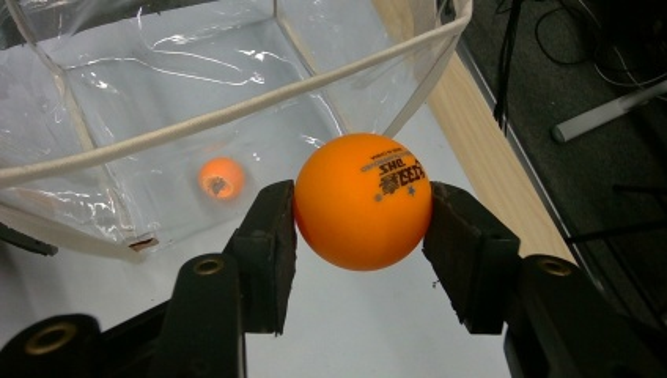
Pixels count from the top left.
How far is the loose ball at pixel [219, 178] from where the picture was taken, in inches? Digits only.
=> 11.9
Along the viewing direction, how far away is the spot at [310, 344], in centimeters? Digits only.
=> 32.0
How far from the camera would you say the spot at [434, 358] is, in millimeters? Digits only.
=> 341
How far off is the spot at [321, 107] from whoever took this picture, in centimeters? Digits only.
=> 38.1
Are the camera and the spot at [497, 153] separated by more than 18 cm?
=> Yes.
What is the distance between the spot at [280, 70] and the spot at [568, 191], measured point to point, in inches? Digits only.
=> 48.6
